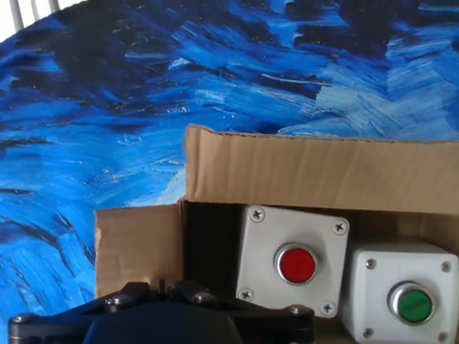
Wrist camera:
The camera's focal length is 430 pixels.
Checking: how far is the green button @ (x=416, y=302) from the box @ (x=392, y=184) (mm)? Leave out the unit.

83

Tell me how wide the green button @ (x=416, y=302) is. [mm] Leave out the unit.

21

